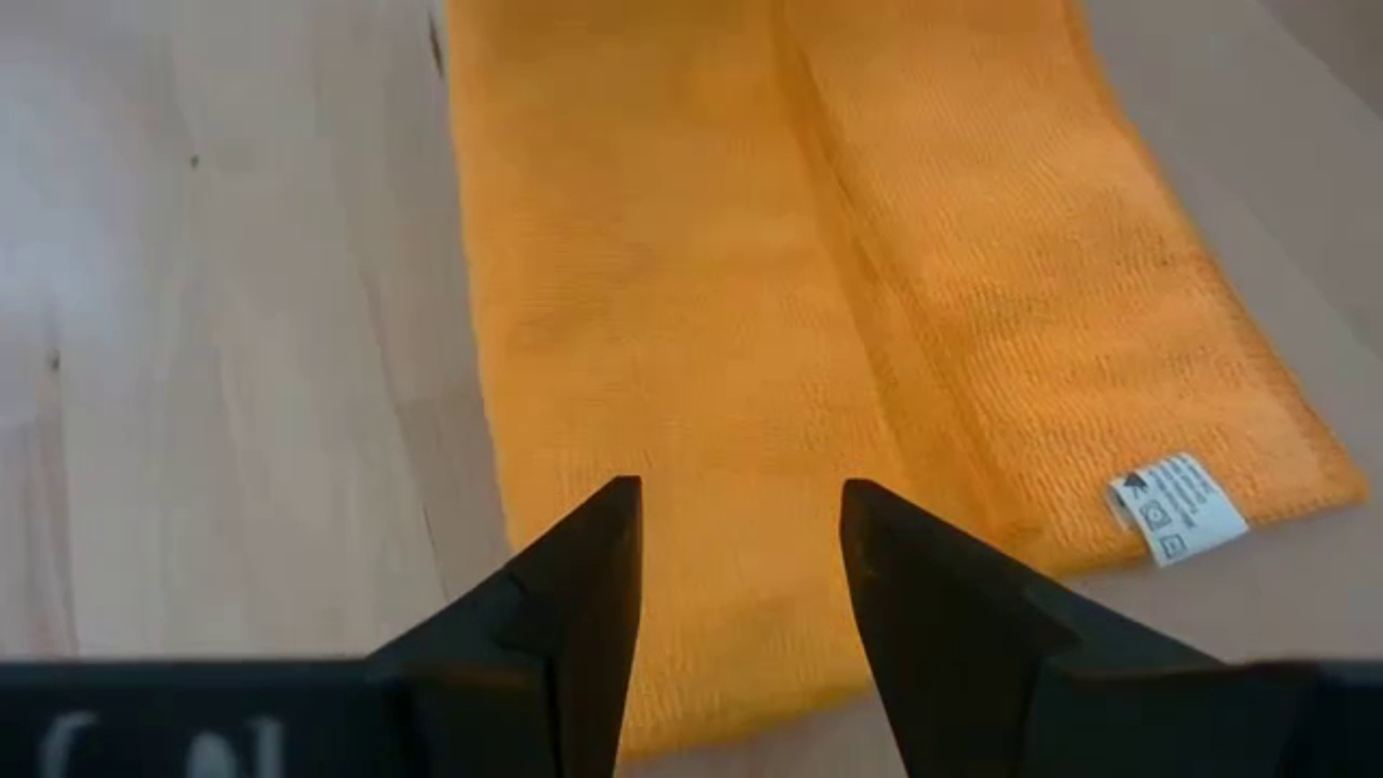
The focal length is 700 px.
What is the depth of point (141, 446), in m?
0.208
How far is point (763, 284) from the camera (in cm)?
19.5
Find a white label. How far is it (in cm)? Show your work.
Position in the image: (1178, 502)
Edge pixels: (1157, 460), (1196, 554)
Size in the image = sqrt((1196 - 1157)^2 + (554 - 460)^2) = 102 px
True size: about 2.3 cm
Distance = focal length * true size / size in the image = 700 * 2.3 / 102 = 15.8 cm
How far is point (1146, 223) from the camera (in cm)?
19.7
